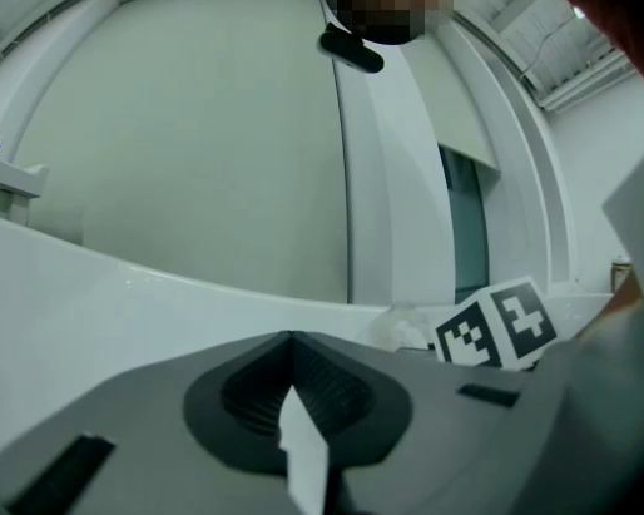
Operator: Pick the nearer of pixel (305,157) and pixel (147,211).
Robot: Pixel (147,211), it seems.
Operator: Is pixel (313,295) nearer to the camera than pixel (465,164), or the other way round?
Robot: Pixel (313,295) sits closer.
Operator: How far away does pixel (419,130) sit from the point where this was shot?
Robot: It's about 0.431 meters away.
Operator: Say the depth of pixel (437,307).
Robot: About 0.388 meters from the camera.
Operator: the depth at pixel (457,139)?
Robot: Pixel (457,139) sits about 0.710 meters away.
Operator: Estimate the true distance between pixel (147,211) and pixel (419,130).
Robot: Best guess: 0.745 meters.
